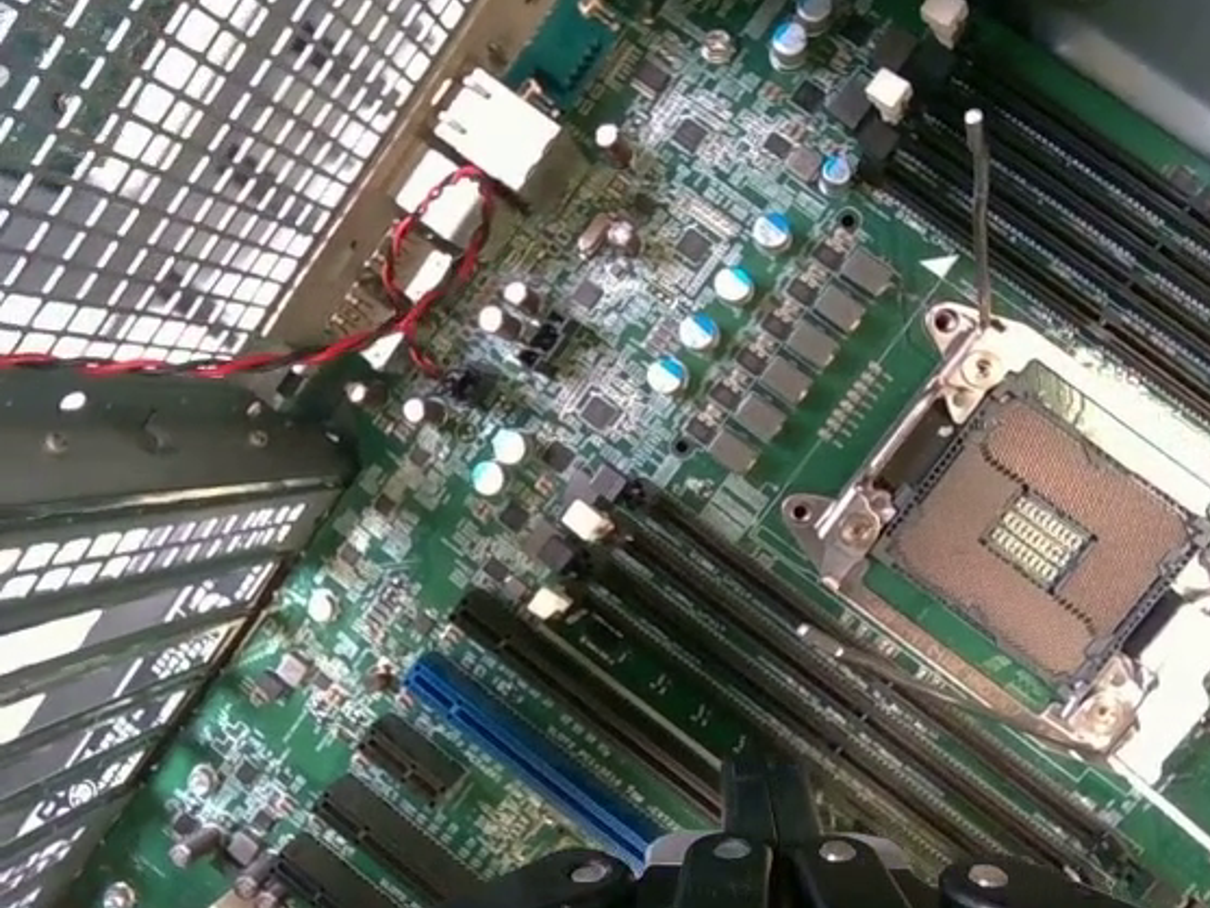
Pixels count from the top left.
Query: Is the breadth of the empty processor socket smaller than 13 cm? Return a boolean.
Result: true
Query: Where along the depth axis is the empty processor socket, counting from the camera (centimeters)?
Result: 19.9 cm
